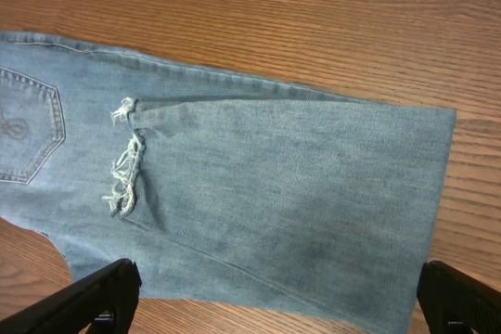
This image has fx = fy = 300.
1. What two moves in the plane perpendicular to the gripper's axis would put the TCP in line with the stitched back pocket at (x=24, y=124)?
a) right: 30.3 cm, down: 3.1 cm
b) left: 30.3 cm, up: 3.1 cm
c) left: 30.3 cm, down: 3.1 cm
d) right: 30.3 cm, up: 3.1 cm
c
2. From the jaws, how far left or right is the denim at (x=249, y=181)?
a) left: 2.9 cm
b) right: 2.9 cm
a
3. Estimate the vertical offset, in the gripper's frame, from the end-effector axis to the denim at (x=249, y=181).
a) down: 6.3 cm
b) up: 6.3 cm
a
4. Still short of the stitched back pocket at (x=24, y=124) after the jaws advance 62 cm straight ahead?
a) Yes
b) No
b
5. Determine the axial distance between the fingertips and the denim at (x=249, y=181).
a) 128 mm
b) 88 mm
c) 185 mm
c
